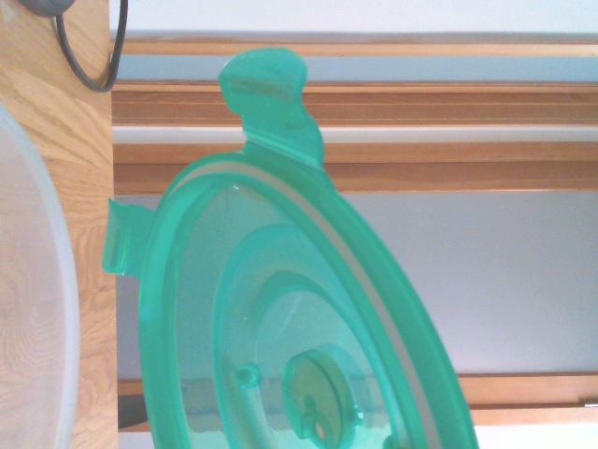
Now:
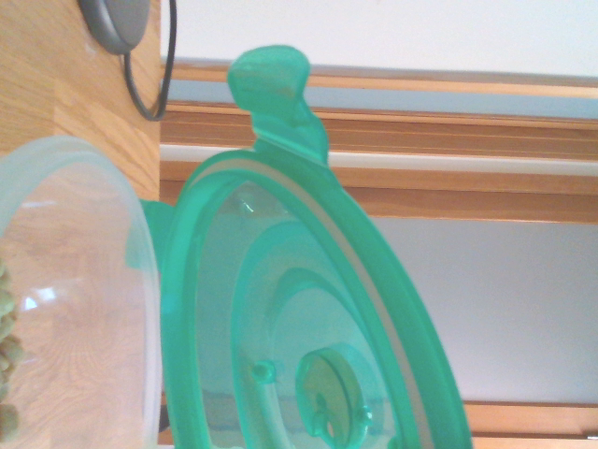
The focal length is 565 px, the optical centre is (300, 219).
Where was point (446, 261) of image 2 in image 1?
[438, 234]
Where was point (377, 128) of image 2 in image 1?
[365, 100]
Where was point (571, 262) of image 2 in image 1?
[566, 230]
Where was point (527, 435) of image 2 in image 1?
[524, 405]
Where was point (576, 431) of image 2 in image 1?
[573, 399]
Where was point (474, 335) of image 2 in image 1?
[468, 307]
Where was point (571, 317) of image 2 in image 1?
[566, 286]
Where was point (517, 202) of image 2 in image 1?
[509, 171]
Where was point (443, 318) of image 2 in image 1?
[437, 291]
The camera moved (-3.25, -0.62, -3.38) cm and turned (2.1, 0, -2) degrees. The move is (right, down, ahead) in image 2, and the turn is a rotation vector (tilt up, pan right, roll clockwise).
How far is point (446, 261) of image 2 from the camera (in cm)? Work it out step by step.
Match in image 1: (438, 234)
Lens distortion: small
Without the rotation = (438, 234) rotated by (-2.1, 0, 2) degrees = (437, 260)
Disparity in x = 437 - 446 = -9 px, too small to triangulate
Estimated depth: about 178.4 cm
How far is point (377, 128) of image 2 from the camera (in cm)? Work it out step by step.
Match in image 1: (365, 100)
Lens distortion: small
Without the rotation = (365, 100) rotated by (-2.1, 0, 2) degrees = (368, 124)
Disparity in x = 368 - 377 = -9 px, too small to triangulate
Estimated depth: about 172.0 cm
